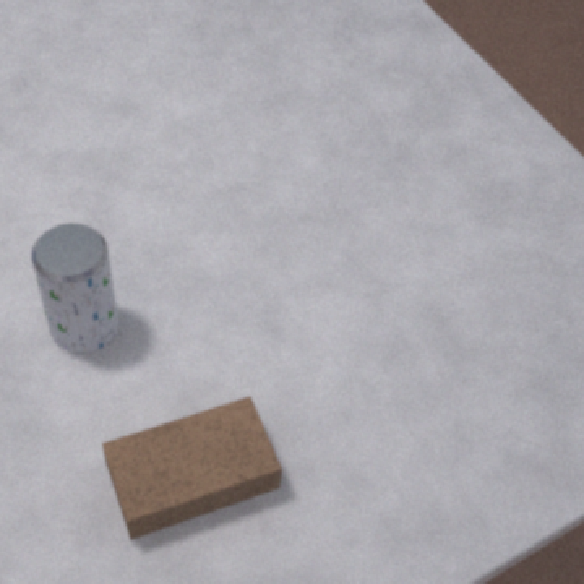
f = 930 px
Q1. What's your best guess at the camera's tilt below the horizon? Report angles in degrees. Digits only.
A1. 54

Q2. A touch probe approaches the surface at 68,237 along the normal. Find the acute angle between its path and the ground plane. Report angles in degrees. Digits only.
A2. 90

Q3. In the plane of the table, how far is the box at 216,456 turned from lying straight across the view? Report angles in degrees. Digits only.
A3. 22

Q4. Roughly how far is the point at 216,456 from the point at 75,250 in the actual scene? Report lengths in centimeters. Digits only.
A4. 21.6

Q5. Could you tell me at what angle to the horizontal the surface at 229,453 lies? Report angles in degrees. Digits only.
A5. 0

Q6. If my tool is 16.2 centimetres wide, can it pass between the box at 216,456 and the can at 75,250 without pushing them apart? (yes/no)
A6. No

